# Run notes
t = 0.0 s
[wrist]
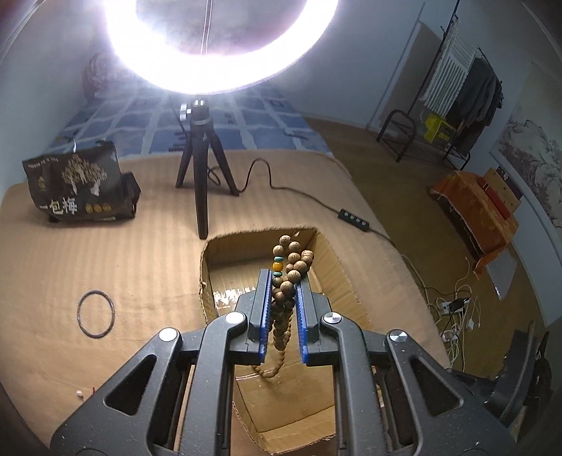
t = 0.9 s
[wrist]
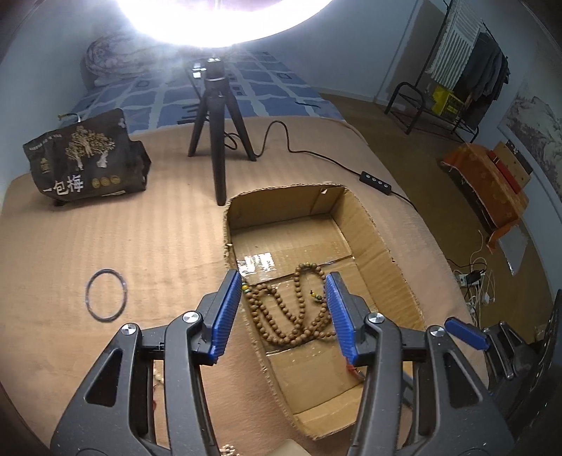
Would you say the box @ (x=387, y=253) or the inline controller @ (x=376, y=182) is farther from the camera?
The inline controller is further away.
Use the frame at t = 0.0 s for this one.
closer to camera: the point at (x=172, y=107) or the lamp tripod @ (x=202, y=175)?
The lamp tripod @ (x=202, y=175) is closest.
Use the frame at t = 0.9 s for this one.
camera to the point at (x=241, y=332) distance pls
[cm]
21.3 centimeters or so.
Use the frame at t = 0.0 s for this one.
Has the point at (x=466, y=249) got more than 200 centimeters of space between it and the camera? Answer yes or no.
No
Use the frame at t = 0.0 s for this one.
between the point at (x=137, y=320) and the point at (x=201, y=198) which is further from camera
The point at (x=201, y=198) is deeper.
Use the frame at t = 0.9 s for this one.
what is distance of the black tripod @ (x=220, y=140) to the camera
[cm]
About 26.9 centimeters from the camera.
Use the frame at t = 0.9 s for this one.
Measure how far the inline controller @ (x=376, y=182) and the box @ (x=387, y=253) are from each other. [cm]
~20.2 centimeters
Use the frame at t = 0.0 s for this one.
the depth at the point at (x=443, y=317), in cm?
Close to 69.3 centimeters.
